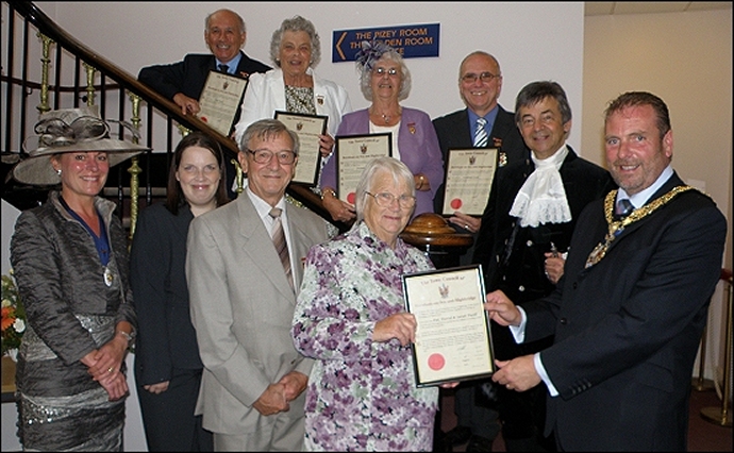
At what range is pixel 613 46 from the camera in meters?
5.70

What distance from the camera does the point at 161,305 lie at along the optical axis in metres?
2.52

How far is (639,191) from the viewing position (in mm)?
2084

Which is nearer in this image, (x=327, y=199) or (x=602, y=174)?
(x=602, y=174)

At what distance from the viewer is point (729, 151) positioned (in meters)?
5.57

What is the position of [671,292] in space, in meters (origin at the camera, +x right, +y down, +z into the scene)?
(0.91, 0.20, 1.89)

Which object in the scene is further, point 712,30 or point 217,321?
point 712,30

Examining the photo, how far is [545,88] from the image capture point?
2783mm

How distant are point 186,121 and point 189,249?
1.25 metres

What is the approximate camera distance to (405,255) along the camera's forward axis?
2.20 m

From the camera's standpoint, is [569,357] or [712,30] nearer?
[569,357]

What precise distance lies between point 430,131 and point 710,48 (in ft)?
11.0

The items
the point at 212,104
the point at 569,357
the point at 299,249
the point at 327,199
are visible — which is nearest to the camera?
the point at 569,357

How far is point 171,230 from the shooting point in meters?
2.56

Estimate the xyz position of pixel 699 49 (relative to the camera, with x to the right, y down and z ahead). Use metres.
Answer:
(2.89, -1.54, 5.53)

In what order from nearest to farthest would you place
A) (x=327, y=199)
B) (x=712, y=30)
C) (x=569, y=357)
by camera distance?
1. (x=569, y=357)
2. (x=327, y=199)
3. (x=712, y=30)

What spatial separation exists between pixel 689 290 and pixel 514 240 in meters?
0.96

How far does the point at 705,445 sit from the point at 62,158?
4.06m

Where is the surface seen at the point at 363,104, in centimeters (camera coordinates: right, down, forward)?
(-3, -86, 448)

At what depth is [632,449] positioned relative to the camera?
194 cm

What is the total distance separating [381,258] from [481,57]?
207 centimetres

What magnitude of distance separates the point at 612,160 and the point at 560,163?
2.37ft

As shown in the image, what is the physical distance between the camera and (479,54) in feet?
12.3
